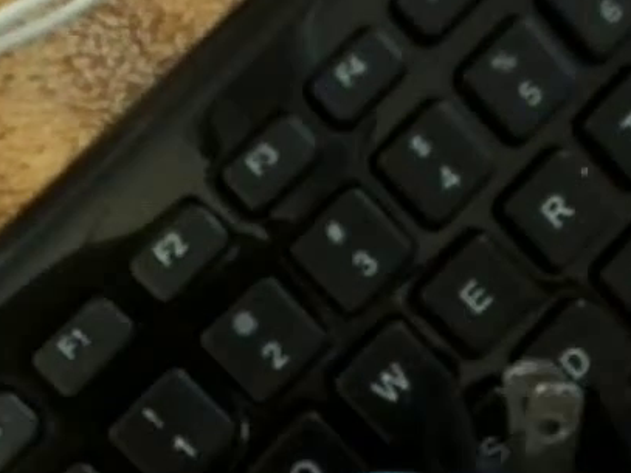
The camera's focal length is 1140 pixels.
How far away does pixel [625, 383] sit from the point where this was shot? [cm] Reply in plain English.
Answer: Its depth is about 17.8 centimeters.
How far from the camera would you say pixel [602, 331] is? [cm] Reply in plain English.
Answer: Roughly 17.8 centimeters from the viewpoint.
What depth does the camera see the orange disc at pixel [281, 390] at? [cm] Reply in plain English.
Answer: I can't tell, because I don't see any orange disc.
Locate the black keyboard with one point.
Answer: [425, 163]
